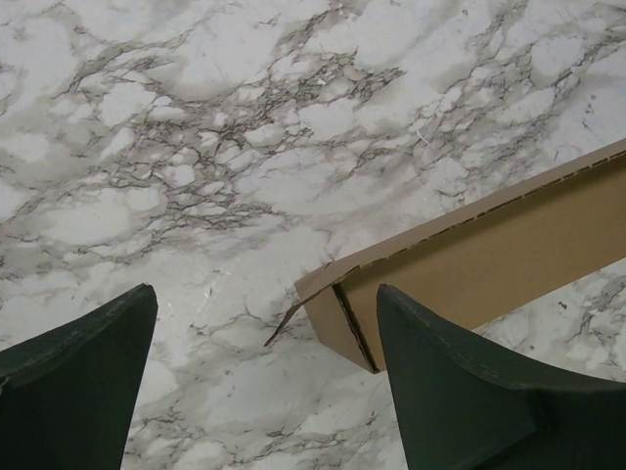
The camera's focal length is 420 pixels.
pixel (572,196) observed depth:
245mm
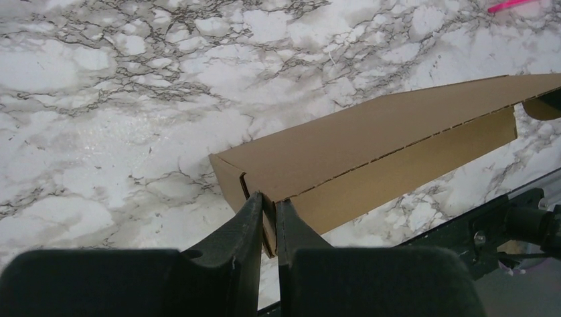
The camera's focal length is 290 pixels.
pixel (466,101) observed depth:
217mm
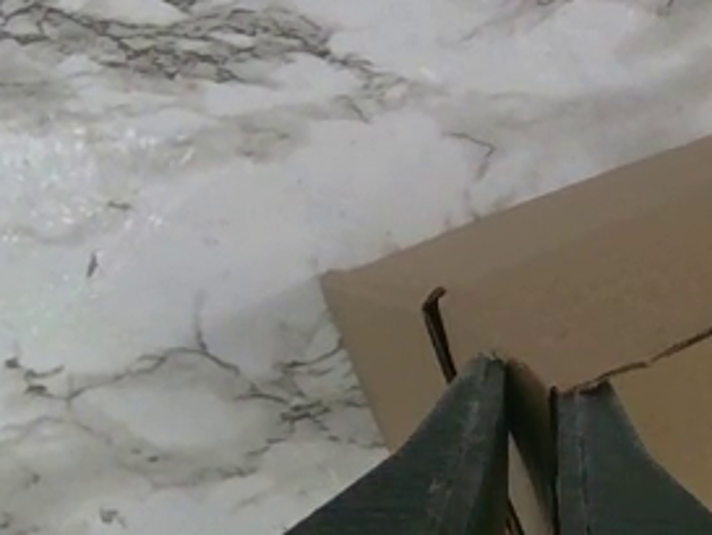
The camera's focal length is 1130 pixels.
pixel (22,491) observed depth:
359mm
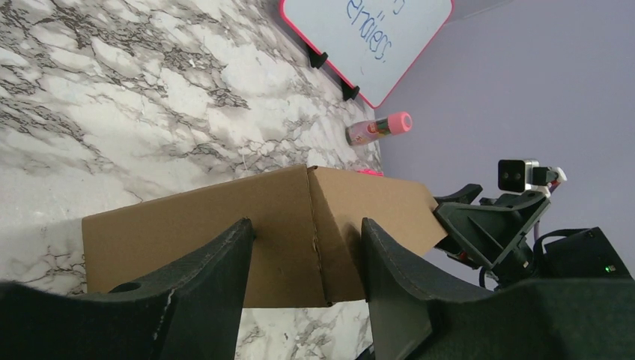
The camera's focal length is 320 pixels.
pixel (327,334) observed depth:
481mm
